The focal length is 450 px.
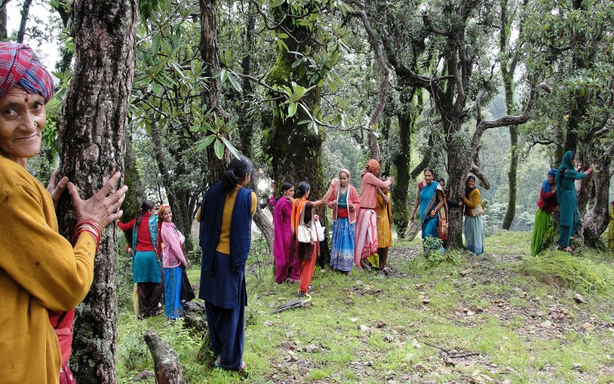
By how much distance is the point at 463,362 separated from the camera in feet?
15.5

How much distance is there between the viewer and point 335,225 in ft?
28.3

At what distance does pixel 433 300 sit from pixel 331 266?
2346 mm

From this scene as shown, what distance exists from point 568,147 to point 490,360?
566cm

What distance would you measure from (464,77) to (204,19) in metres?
7.51

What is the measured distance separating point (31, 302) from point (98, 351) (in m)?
0.81

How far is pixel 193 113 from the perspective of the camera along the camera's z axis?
3.29 m

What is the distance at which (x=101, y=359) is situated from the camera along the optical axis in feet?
7.37

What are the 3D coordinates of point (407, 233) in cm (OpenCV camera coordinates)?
(228, 94, 1016)

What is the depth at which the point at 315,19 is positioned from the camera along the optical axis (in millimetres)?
3633

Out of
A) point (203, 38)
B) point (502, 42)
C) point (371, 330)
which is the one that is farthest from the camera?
point (502, 42)

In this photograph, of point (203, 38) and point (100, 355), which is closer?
point (100, 355)

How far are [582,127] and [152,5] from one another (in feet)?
26.3

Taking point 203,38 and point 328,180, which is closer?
point 203,38

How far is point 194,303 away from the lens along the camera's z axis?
696 cm

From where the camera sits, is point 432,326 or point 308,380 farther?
point 432,326

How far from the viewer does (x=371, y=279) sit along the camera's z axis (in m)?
8.22

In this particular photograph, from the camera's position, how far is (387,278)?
8414 millimetres

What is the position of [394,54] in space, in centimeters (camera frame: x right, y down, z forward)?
(184, -288, 941)

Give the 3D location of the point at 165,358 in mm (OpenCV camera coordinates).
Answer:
(-981, 1152, 3117)

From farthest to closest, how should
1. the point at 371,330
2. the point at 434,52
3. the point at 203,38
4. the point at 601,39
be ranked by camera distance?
the point at 434,52 → the point at 601,39 → the point at 371,330 → the point at 203,38

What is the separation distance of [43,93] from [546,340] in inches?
227

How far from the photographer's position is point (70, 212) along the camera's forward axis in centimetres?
206
